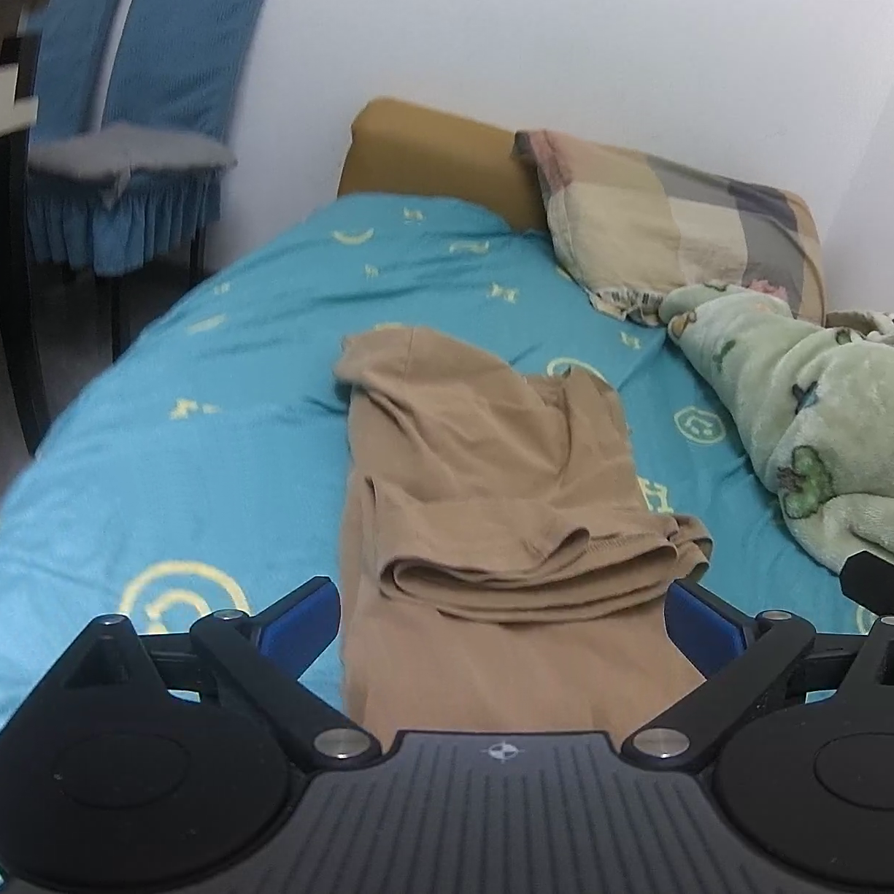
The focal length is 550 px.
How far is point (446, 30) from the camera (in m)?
0.852
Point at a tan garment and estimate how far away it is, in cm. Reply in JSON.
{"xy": [509, 565], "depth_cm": 27.6}
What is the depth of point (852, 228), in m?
1.005
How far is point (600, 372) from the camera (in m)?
0.604
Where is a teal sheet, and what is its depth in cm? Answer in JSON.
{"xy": [189, 487], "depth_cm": 29.8}
